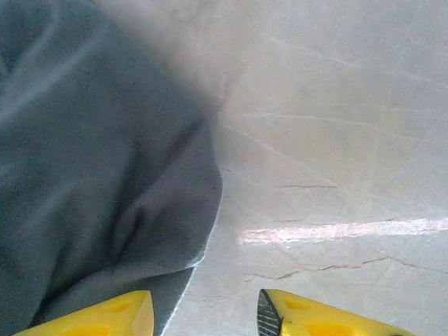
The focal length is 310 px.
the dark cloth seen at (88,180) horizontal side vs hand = left
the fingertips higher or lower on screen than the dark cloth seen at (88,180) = lower
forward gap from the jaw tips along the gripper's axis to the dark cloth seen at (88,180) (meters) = 0.063
